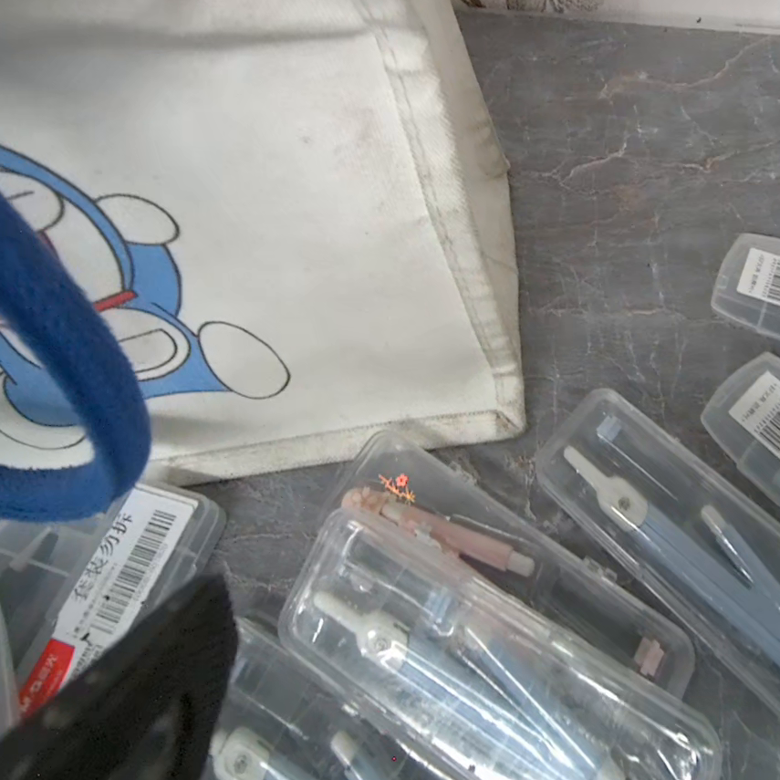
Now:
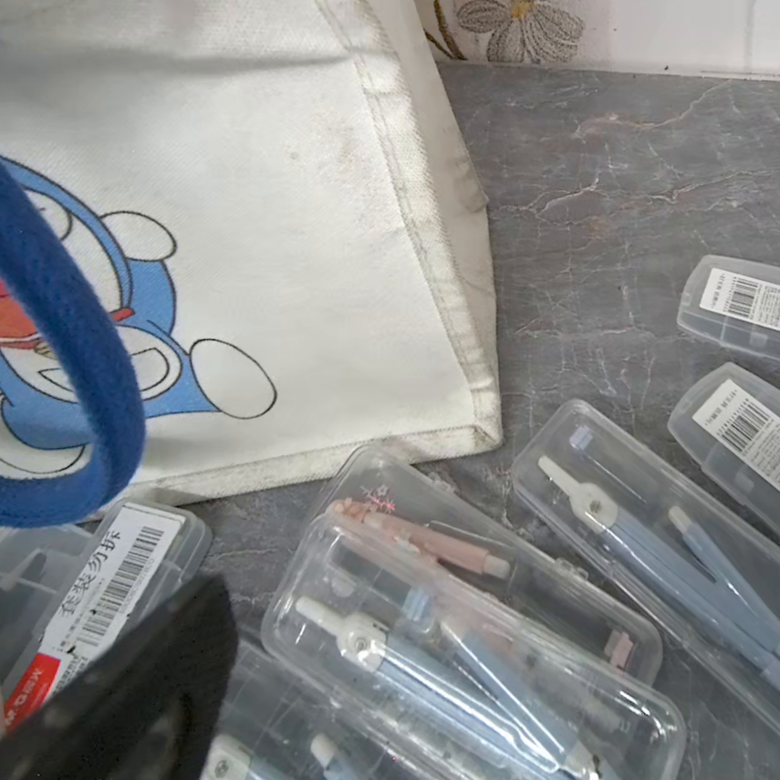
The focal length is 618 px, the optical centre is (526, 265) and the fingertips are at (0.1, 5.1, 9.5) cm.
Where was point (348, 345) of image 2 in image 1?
[366, 330]
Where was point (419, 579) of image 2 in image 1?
[441, 580]
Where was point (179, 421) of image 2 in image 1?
[189, 399]
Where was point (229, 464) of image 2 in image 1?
[242, 444]
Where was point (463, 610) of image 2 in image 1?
[487, 616]
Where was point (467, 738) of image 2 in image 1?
[492, 747]
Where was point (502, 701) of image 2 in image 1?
[528, 711]
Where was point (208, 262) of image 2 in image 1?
[214, 246]
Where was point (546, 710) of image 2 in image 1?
[573, 723]
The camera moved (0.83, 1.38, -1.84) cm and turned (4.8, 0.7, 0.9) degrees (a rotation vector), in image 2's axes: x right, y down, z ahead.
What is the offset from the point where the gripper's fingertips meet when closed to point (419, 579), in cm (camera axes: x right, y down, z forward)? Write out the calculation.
Match in image 1: (441, 580)
Lens distortion: small
Without the rotation = (441, 580) rotated by (-4.8, -0.7, -0.9) degrees = (435, 650)
Shift in y = 650 - 579 = 71 px
Pixels from centre = 650 - 265 = 385 px
Depth = (focal length * move down - pixels from centre * move ahead) / shift = (618 * 1.38 - 385 * (-1.84)) / 71 = (852.84 - (-708.4)) / 71 = 1561.24 / 71 = 22.0 cm
Right of the camera: about -3.8 cm
Down from the camera: about 10.5 cm
Offset = (right, down, depth) - fingertips = (-3.8, 10.5, 22.0) - (0.1, 5.1, 9.5) = (-3.9, 5.4, 12.5) cm
Would closing now pinch that exact spot? no
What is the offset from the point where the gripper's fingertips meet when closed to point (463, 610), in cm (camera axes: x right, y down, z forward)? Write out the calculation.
Match in image 1: (487, 616)
Lens distortion: small
Without the rotation = (487, 616) rotated by (-4.8, -0.7, -0.9) degrees = (483, 689)
Shift in y = 689 - 610 = 79 px
Pixels from centre = 689 - 265 = 424 px
Depth = (focal length * move down - pixels from centre * move ahead) / shift = (618 * 1.38 - 424 * (-1.84)) / 79 = (852.84 - (-780.16)) / 79 = 1633 / 79 = 20.7 cm
Right of the camera: about -2.1 cm
Down from the camera: about 10.9 cm
Offset = (right, down, depth) - fingertips = (-2.1, 10.9, 20.7) - (0.1, 5.1, 9.5) = (-2.2, 5.8, 11.2) cm
Would closing now pinch that exact spot? no
